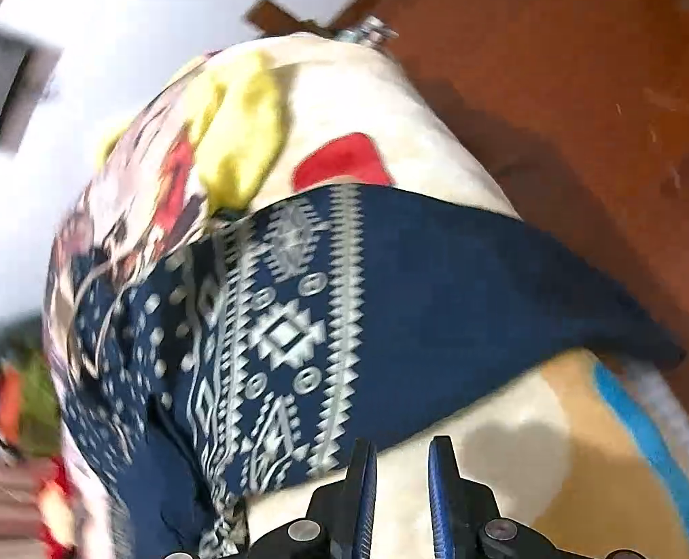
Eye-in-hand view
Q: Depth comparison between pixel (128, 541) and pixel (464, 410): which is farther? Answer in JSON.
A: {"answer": "pixel (128, 541)"}
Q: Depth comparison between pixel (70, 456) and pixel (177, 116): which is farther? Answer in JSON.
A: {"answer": "pixel (70, 456)"}
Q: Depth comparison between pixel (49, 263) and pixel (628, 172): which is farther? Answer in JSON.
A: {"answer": "pixel (49, 263)"}
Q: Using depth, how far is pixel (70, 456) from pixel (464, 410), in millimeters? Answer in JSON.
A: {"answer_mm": 854}
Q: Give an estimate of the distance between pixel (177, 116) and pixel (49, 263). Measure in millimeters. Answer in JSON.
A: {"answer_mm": 597}
